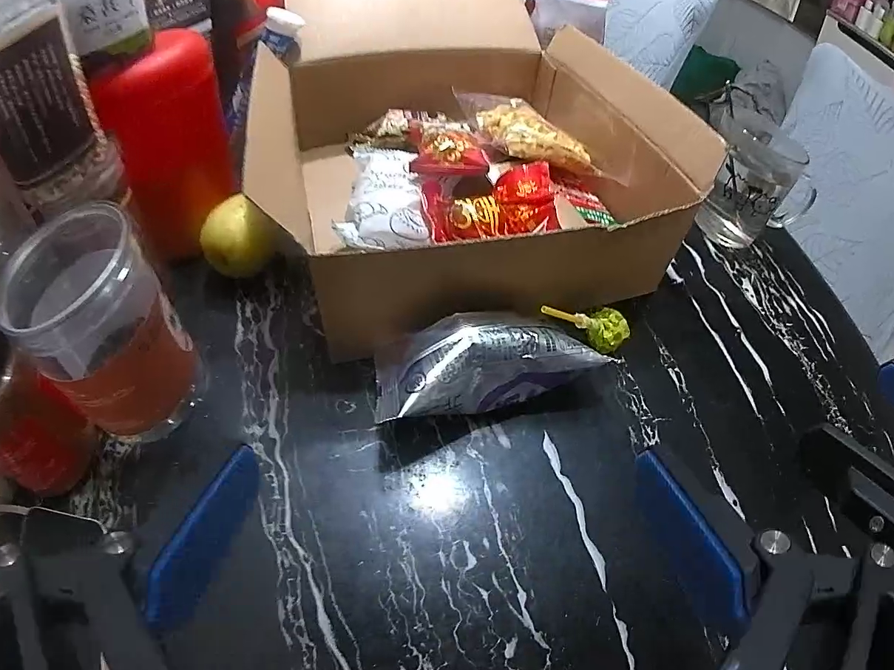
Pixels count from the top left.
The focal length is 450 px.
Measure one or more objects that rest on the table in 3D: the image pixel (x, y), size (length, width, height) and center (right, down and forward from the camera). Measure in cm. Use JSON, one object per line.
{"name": "silver snack bag", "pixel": [475, 363], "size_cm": [11.6, 4.0, 5.0], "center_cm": [2.0, 1.9, 23.3]}

